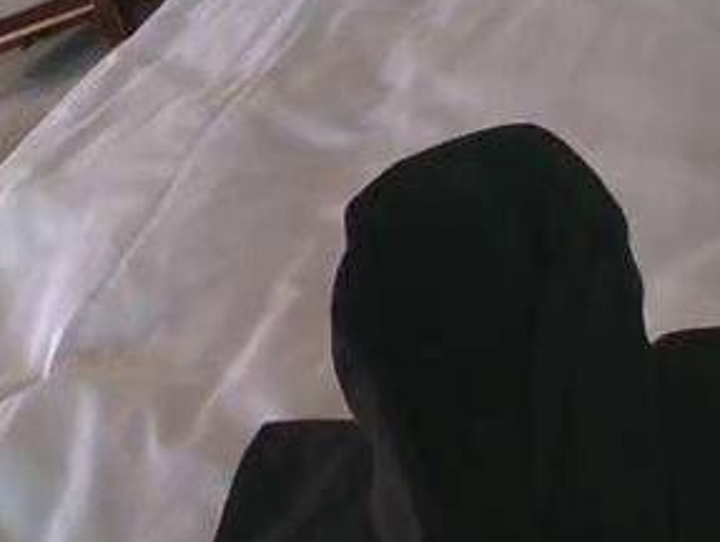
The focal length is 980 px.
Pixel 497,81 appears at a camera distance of 53.5 cm.
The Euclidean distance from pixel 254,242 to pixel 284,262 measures 2.9 cm.
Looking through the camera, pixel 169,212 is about 55.7 cm away.
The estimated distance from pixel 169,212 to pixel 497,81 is 19.3 cm.
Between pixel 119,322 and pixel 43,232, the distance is 16.6 cm.
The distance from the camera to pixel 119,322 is 49.5 cm.
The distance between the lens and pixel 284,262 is 49.0 cm.
